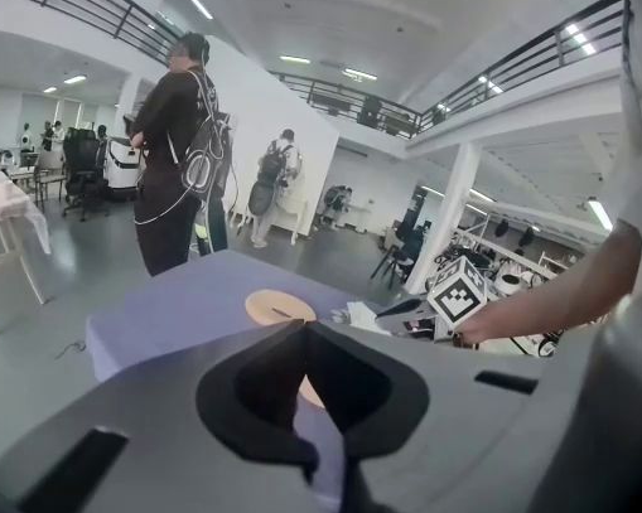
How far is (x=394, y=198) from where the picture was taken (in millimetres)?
4872

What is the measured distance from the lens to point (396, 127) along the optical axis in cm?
391.6

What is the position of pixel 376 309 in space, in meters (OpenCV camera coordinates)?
(0.231, 0.223, 0.786)

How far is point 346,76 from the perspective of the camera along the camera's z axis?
4911mm

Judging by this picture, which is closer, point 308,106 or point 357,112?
point 308,106

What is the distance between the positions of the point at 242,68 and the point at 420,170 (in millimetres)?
4812

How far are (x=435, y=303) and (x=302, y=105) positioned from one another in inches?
137.53

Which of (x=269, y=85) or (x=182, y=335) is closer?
(x=182, y=335)

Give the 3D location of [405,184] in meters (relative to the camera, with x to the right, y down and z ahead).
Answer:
(2.320, -1.892, 4.731)

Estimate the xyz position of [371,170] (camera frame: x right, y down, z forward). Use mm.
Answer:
(1347, -2204, 4586)

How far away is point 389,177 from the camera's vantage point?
15.248 ft

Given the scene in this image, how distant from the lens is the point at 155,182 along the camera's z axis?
645 mm

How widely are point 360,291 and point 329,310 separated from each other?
195.7 centimetres

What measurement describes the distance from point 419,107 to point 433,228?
17.743 feet

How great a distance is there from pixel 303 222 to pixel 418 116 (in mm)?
3907

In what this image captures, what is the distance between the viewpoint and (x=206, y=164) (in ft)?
2.346

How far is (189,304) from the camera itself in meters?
0.450

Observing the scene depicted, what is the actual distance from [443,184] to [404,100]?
3.308 meters

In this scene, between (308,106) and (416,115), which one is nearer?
(308,106)

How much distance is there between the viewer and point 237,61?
82.45 inches

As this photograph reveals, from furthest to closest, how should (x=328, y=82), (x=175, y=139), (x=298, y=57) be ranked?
(x=298, y=57) → (x=328, y=82) → (x=175, y=139)

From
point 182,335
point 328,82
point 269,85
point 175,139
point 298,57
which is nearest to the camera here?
point 182,335

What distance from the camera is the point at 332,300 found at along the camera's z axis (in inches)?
29.02
